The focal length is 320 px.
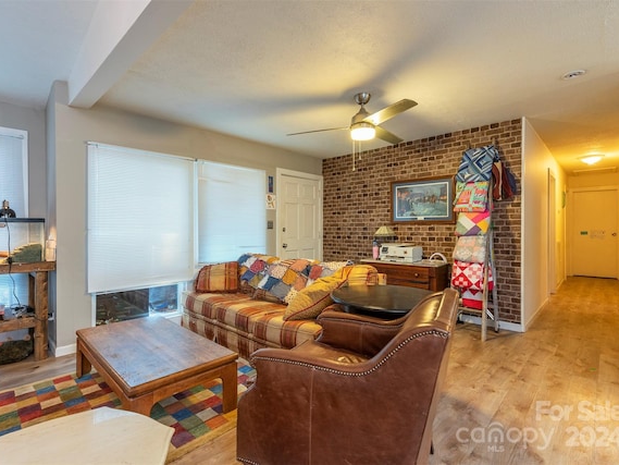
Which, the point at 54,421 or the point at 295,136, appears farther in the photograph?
the point at 295,136

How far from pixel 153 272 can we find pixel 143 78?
1.99 metres

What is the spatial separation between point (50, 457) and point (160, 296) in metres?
2.91

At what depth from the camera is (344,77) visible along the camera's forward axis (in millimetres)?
2613

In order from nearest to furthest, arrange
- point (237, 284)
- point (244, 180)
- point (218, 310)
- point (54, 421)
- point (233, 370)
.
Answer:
1. point (54, 421)
2. point (233, 370)
3. point (218, 310)
4. point (237, 284)
5. point (244, 180)

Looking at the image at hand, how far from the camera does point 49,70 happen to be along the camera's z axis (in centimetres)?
271

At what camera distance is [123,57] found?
6.77 ft

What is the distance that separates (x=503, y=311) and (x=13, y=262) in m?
5.02

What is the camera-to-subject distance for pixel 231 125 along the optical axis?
3841mm

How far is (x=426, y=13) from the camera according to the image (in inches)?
73.1

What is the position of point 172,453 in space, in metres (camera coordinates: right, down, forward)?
(-0.72, 1.16, 1.69)

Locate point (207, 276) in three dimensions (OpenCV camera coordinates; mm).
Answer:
(-1166, 495, 3648)

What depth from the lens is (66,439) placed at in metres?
1.17

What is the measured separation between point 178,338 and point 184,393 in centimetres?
40

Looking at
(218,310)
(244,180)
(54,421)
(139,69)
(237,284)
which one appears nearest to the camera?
(54,421)

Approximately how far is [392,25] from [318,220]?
3849 millimetres

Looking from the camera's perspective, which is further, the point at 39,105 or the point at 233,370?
the point at 39,105

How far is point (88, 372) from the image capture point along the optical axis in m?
2.53

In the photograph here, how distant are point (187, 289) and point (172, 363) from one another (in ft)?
7.22

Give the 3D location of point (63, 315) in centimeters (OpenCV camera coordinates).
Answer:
(-232, 78, 299)

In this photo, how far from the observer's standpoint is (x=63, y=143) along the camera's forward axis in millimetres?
2956

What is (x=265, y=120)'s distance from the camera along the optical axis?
3.63 m

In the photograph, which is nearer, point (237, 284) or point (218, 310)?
point (218, 310)
